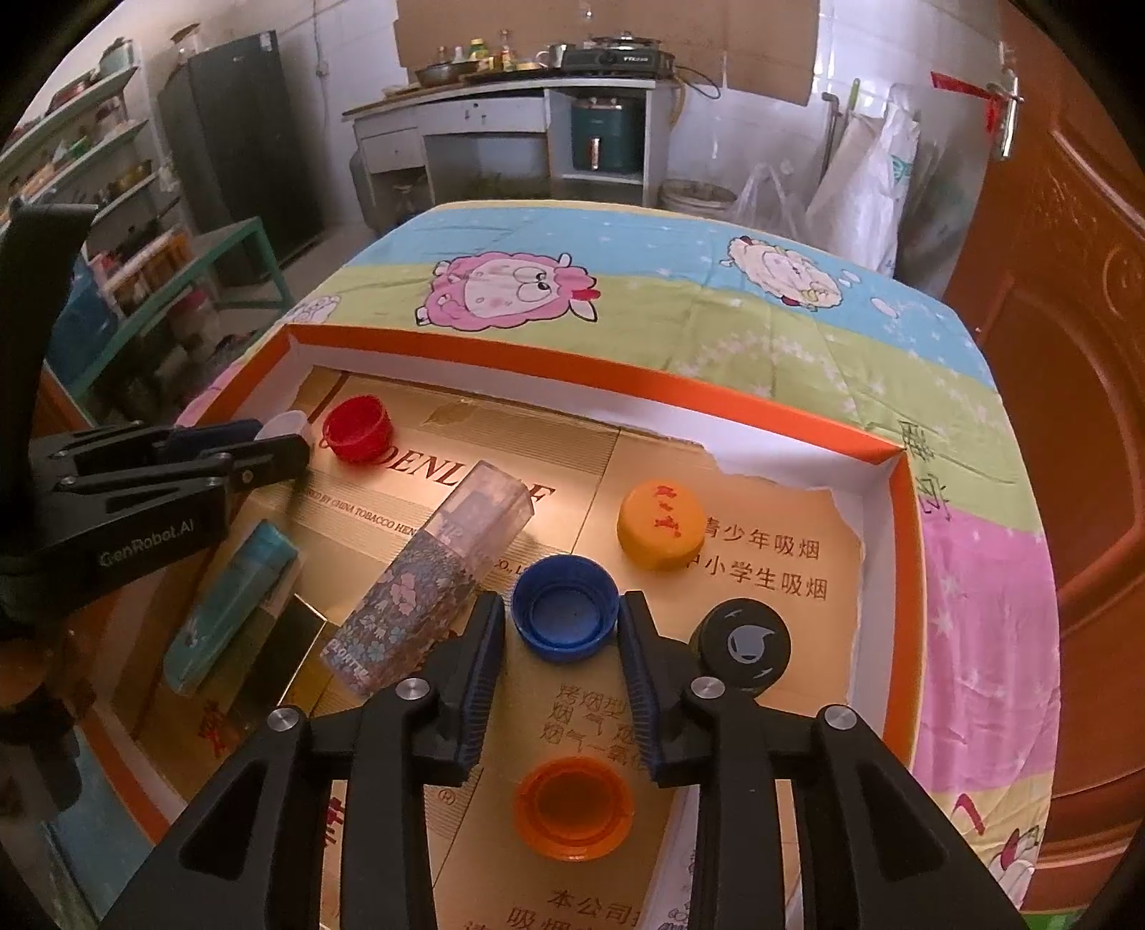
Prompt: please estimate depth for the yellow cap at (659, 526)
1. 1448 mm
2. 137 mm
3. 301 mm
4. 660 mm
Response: 2

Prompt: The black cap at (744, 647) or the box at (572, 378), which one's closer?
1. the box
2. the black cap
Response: 2

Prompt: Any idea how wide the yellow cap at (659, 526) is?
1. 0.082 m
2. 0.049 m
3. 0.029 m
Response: 3

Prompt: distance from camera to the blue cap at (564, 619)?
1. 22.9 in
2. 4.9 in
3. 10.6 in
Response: 2

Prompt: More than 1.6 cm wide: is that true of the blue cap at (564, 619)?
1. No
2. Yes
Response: 2

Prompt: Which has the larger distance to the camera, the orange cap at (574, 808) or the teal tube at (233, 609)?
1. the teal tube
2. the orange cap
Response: 1

